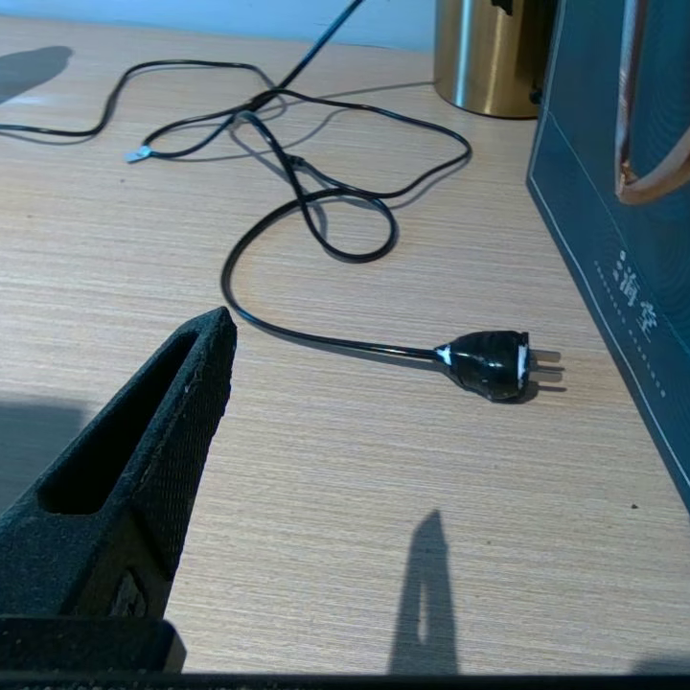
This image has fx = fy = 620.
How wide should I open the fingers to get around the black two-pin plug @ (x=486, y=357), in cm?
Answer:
Approx. 4.1 centimetres
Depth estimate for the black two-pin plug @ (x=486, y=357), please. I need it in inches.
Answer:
Approx. 11.5 inches
